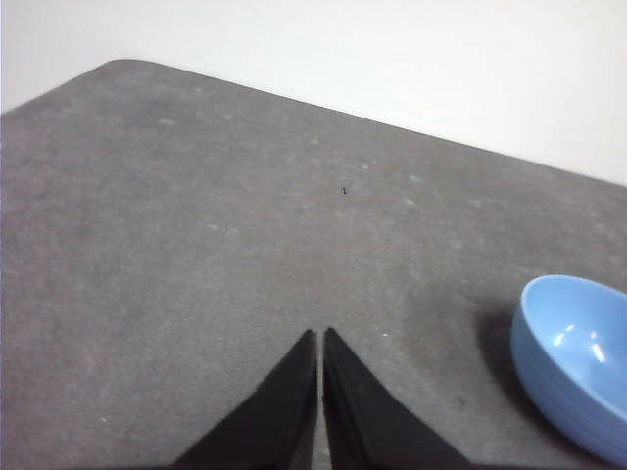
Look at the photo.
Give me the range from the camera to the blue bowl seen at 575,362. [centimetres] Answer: I'd estimate 31.5 cm.
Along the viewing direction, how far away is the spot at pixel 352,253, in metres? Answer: Somewhere near 0.380 m.
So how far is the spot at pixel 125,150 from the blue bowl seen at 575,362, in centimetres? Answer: It's about 41.7 cm.
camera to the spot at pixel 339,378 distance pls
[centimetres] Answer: Looks like 9.2 cm.
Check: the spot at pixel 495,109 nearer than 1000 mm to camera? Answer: yes
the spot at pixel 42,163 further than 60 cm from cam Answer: no
